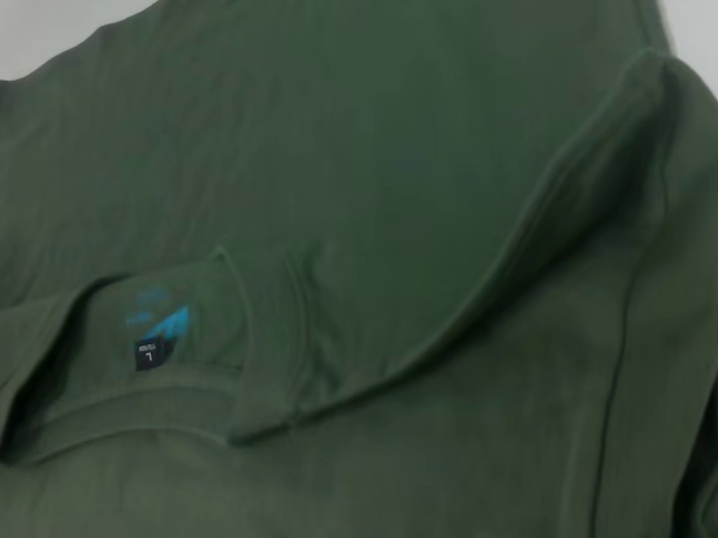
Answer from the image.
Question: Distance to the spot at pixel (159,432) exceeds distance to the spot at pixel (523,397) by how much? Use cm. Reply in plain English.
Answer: Along the optical axis, the spot at pixel (159,432) lies beyond the spot at pixel (523,397) by 9.0 cm.

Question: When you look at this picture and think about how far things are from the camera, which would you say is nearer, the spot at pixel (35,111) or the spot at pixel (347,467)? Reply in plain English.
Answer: Looking at the spot at pixel (35,111) and the spot at pixel (347,467), the camera sits closer to the spot at pixel (347,467).

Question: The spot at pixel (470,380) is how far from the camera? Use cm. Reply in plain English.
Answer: From the lens, the spot at pixel (470,380) is about 25.1 cm away.

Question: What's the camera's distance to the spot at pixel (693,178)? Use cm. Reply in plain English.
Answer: The spot at pixel (693,178) has a depth from the camera of 23.3 cm.

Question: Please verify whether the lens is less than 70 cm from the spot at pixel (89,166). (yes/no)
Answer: Yes.

